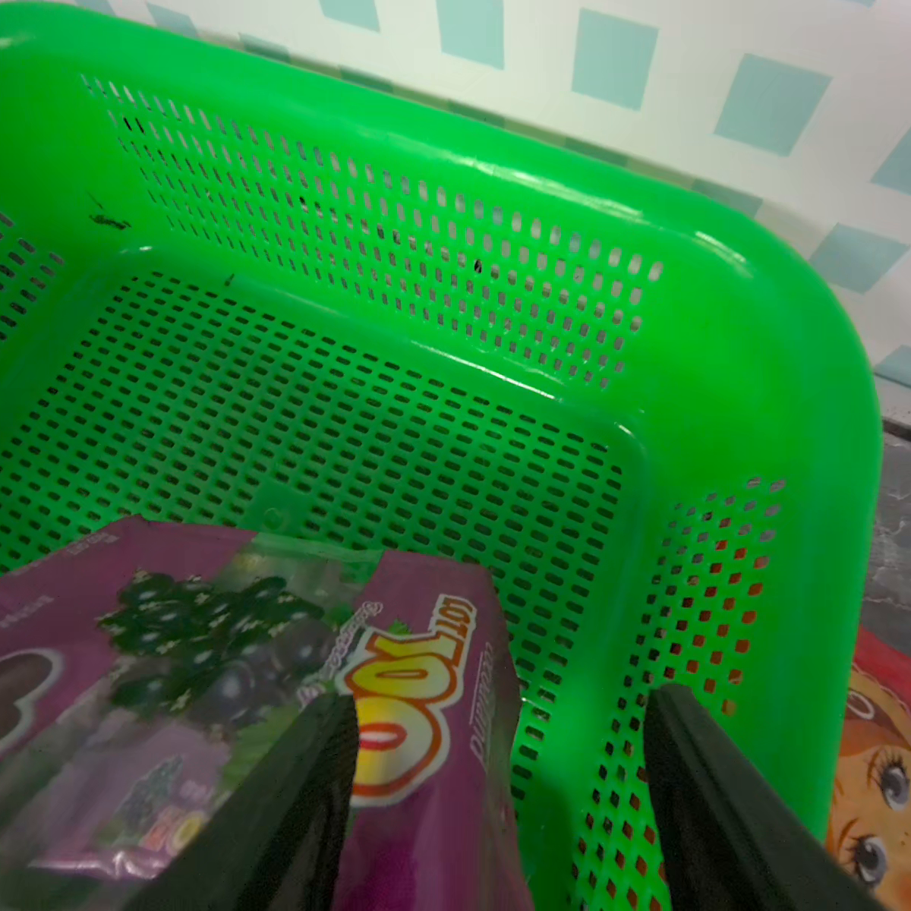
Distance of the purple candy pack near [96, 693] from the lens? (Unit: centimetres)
About 11.1 cm.
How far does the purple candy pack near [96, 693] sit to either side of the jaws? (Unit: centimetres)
8.8 cm left.
